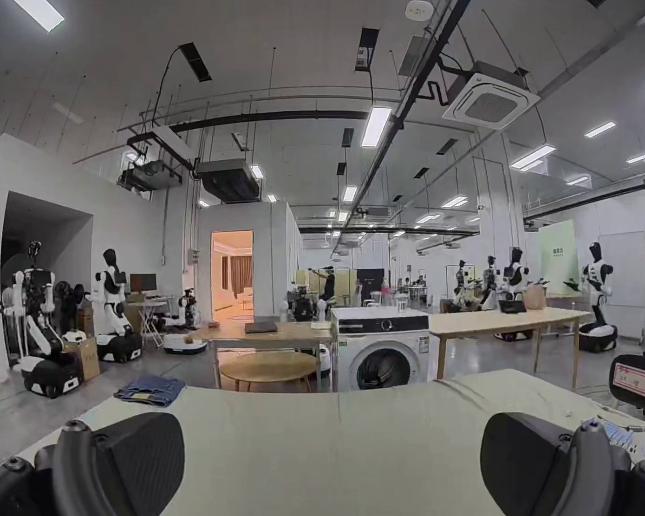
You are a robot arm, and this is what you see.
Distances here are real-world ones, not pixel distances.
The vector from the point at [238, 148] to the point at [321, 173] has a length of 3.06 m.
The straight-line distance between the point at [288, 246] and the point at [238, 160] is 2.50 m.
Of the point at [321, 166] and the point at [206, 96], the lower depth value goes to the point at [206, 96].
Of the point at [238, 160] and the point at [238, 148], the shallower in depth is the point at [238, 160].
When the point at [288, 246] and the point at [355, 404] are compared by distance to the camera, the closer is the point at [355, 404].
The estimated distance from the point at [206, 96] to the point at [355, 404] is 6.21 m.
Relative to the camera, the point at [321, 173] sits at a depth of 9.13 m.
